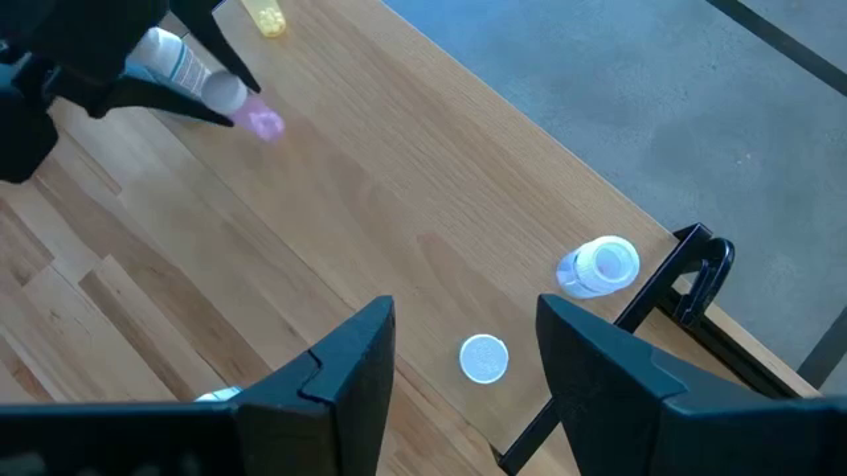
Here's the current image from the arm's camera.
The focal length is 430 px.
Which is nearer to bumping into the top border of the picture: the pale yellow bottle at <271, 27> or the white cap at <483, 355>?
the pale yellow bottle
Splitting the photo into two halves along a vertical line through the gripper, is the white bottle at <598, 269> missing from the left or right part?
left
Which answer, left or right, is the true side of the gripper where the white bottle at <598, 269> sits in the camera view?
right
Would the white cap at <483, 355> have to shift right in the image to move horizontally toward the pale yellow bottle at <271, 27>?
no
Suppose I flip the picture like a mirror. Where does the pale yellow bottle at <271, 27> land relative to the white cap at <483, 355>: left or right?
right
